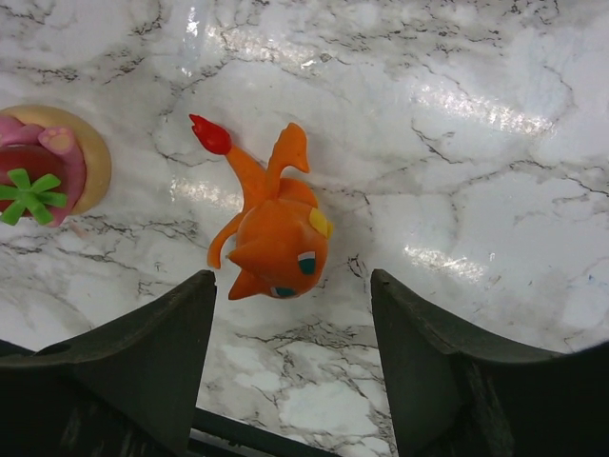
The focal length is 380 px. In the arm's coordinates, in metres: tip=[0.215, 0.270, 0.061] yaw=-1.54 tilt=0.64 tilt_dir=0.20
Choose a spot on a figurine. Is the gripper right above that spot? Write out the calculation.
Figurine: at (55, 167)
Spot straight below the gripper: (291, 279)
Gap right in the picture ≈ -0.102 m
Gap up in the picture ≈ 0.044 m
Picture right, in the arm's axes = (cos(yaw), sin(yaw)) = (cos(-1.54), sin(-1.54)) = (0.031, -1.000)
Picture up, in the arm's axes = (-sin(yaw), cos(yaw)) = (1.000, 0.031)
Move = gap right × picture right + gap up × picture up = -0.102 × (0.031, -1.000) + 0.044 × (1.000, 0.031) = (0.041, 0.103) m
Goal = tip + move = (0.215, 0.270) + (0.041, 0.103) = (0.256, 0.373) m
Length of the move = √(0.041² + 0.103²) = 0.111 m
Lined up (within 0.02 m)? 0.111 ≥ 0.02, so no
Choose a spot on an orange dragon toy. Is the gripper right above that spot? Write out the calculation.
Orange dragon toy: at (282, 228)
Spot straight below the gripper: (291, 279)
Gap right in the picture ≈ -0.001 m
Gap up in the picture ≈ 0.022 m
Picture right, in the arm's axes = (cos(yaw), sin(yaw)) = (cos(-1.54), sin(-1.54)) = (0.031, -1.000)
Picture up, in the arm's axes = (-sin(yaw), cos(yaw)) = (1.000, 0.031)
Move = gap right × picture right + gap up × picture up = -0.001 × (0.031, -1.000) + 0.022 × (1.000, 0.031) = (0.022, 0.002) m
Goal = tip + move = (0.215, 0.270) + (0.022, 0.002) = (0.237, 0.272) m
Length of the move = √(0.022² + 0.002²) = 0.022 m
Lined up (within 0.02 m)? 0.022 ≥ 0.02, so no
